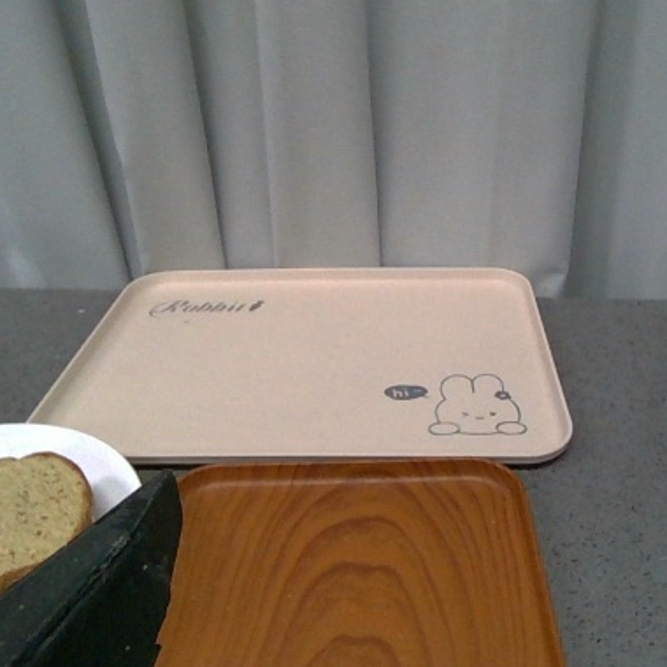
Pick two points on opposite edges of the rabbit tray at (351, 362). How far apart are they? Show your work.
True span: about 38.1 cm
Edges: (65, 368), (553, 366)
Span in the image = sqrt((553 - 65)^2 + (368 - 366)^2) = 488 px
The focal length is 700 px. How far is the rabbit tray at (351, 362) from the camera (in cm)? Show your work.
Distance from the camera = focal length * true span / span in the image = 700 * 38.1 / 488 = 54.7 cm
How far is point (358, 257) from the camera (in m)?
0.67
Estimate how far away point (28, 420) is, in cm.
49.2
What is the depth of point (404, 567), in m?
0.39
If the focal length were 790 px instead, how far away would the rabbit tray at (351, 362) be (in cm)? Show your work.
Distance from the camera = focal length * true span / span in the image = 790 * 38.1 / 488 = 61.7 cm
